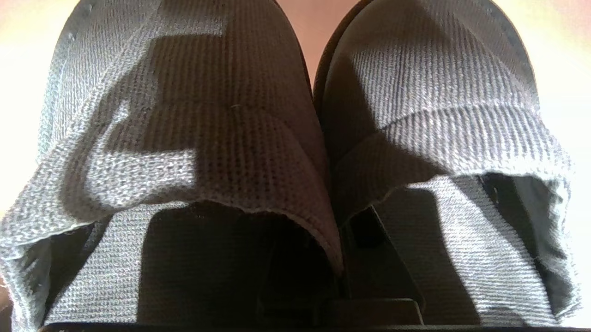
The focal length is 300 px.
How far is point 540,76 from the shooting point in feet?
0.922

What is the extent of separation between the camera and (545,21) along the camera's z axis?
0.863ft

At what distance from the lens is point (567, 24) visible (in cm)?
26.4

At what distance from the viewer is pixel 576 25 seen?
26.4 cm

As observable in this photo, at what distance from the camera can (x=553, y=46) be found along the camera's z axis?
271 millimetres

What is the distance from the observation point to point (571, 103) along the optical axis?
29.2 centimetres

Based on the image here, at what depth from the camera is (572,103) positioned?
292mm

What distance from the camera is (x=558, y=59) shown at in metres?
0.275

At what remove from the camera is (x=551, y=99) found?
290mm
